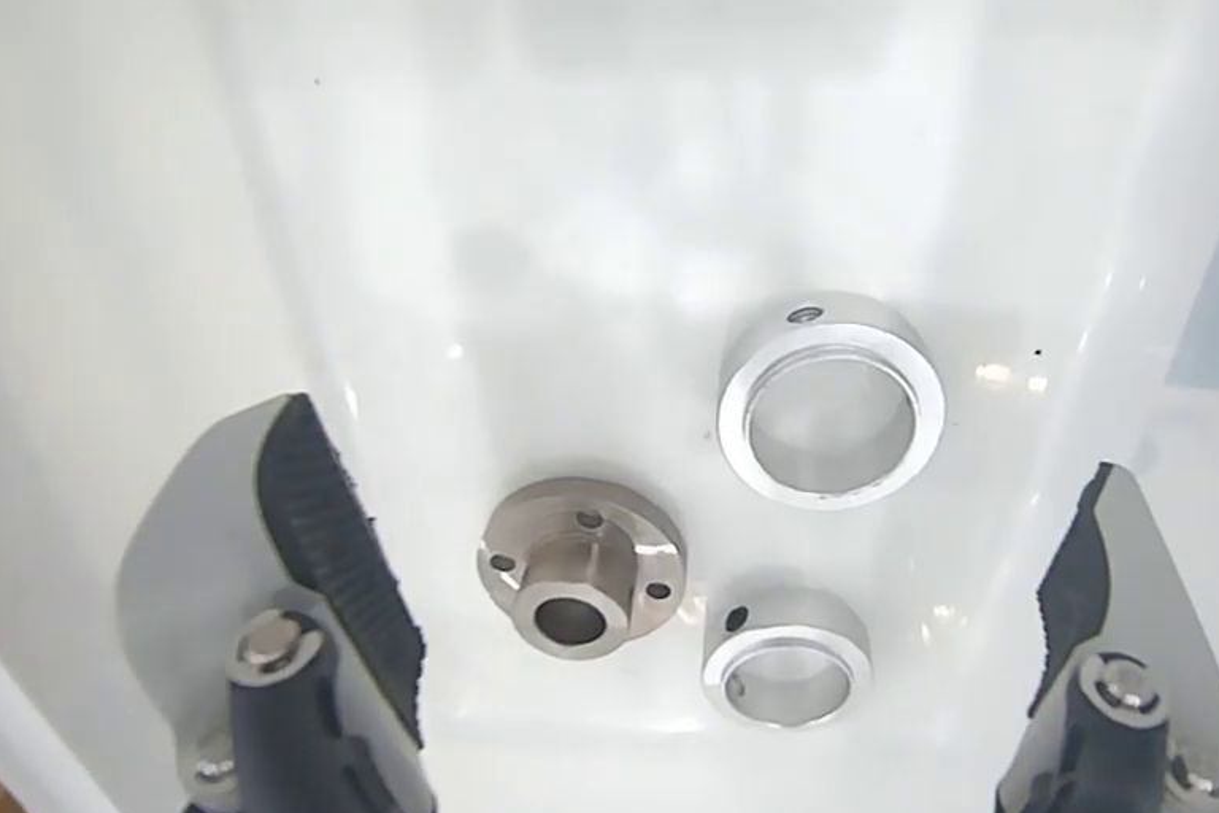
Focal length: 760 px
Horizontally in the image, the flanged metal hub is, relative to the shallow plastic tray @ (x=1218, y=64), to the left.
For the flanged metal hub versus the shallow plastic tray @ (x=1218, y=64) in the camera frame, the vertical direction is down.
